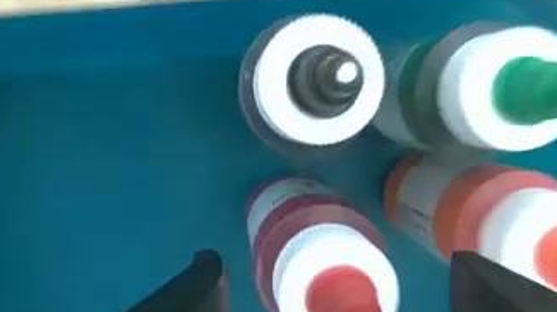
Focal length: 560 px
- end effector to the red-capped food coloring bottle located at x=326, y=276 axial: 8 millimetres
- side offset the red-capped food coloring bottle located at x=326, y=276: left 2 millimetres
